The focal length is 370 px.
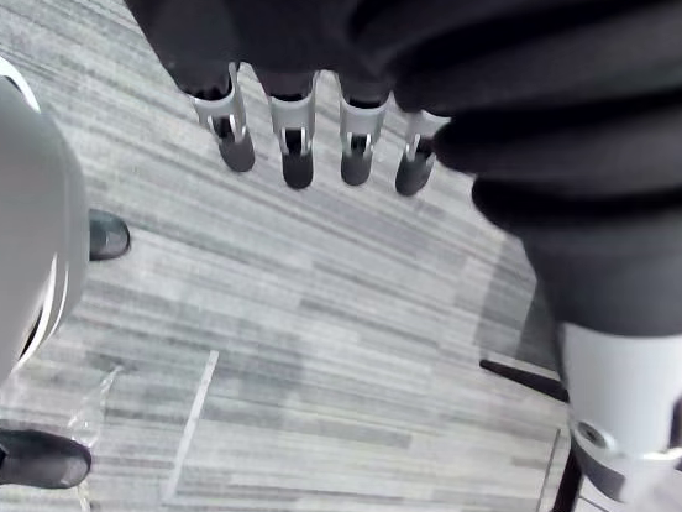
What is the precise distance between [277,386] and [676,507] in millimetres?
916

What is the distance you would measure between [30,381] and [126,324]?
12.8 centimetres

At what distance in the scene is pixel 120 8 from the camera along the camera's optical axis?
1.828 ft

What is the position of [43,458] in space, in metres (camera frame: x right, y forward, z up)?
(-0.393, 0.526, -0.268)

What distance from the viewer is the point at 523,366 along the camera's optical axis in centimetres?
92.6

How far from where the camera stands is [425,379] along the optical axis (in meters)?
0.80

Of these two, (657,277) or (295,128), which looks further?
(295,128)

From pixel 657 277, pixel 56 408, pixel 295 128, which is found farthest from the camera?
pixel 56 408

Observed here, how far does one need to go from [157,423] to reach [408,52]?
0.66m

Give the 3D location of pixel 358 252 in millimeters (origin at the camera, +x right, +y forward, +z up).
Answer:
(36, 724, 6)

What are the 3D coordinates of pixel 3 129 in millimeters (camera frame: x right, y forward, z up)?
(-158, 187, 60)

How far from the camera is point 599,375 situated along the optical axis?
3.47 inches

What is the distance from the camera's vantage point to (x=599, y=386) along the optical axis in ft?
0.30

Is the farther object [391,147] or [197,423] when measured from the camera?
[391,147]

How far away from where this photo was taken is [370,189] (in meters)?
0.73

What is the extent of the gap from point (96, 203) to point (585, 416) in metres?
0.62

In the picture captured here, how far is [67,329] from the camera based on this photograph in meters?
0.54

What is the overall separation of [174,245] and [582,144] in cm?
60.8

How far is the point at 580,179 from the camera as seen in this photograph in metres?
0.06

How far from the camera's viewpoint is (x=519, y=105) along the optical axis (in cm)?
6.4

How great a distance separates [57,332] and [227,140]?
52.9 centimetres

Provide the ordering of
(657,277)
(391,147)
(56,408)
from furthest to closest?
1. (391,147)
2. (56,408)
3. (657,277)

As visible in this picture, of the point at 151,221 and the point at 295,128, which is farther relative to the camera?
the point at 151,221
